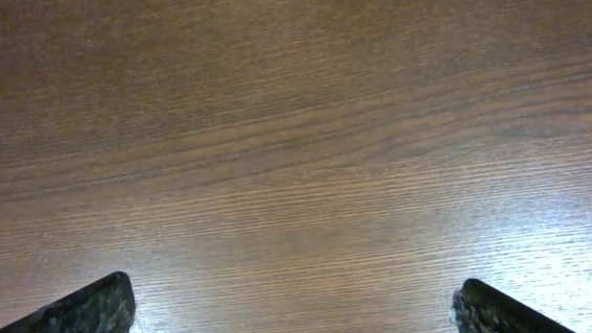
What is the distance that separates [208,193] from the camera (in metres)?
0.20

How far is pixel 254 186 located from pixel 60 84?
12.8cm

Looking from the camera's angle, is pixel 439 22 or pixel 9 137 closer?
pixel 439 22

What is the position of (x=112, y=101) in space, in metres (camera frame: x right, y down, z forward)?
(-0.107, -0.038, 0.199)

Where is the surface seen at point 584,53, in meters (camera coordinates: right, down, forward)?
(0.157, -0.061, 0.181)

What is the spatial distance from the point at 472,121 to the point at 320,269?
4.87 inches

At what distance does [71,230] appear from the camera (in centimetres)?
21.1

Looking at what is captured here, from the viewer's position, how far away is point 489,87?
0.19 m

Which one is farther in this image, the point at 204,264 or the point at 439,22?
the point at 204,264

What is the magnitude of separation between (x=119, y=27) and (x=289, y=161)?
12.2 cm

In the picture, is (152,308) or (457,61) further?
(152,308)

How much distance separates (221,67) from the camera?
193 millimetres

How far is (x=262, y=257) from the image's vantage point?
0.677ft

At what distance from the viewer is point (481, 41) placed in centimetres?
18.3

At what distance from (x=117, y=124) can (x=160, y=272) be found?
0.308 feet

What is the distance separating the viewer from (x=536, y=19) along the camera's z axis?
7.09 inches

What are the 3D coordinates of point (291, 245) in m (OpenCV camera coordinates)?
(-0.002, 0.048, 0.204)

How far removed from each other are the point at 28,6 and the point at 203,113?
115 mm

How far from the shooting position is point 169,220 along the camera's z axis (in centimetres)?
20.7

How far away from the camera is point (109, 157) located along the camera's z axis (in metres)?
0.20

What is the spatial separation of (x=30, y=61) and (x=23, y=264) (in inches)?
4.98
